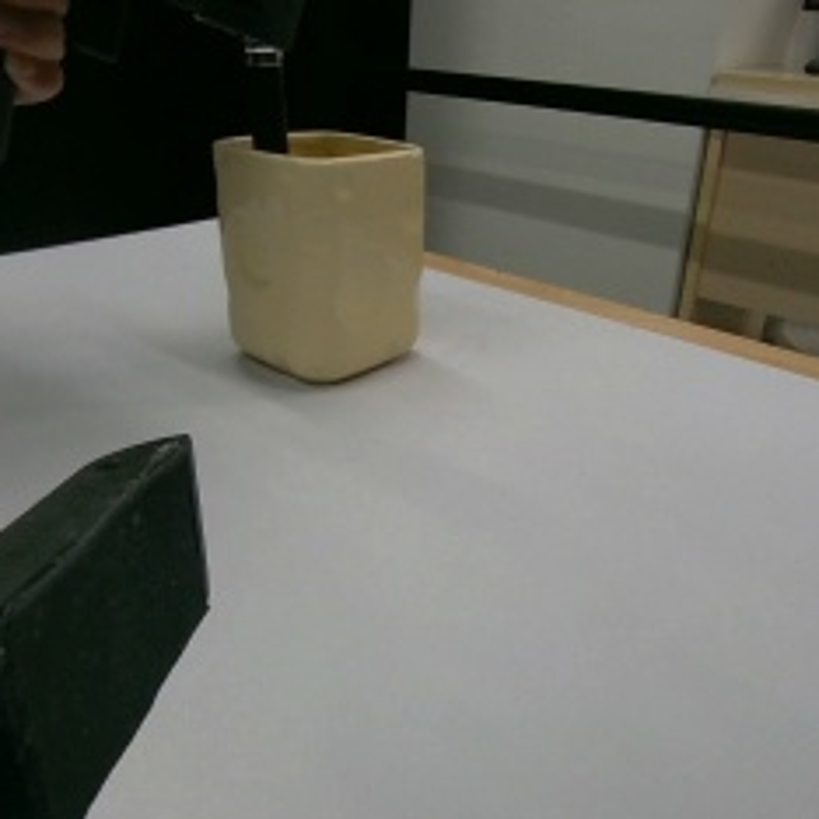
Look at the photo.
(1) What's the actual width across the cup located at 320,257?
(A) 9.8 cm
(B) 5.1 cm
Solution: A
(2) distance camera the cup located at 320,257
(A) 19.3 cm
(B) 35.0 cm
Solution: B
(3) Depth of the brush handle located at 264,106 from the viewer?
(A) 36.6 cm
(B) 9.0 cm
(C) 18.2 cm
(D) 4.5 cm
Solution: A
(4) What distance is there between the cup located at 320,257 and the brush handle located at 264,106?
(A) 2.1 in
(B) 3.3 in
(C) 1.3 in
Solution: B
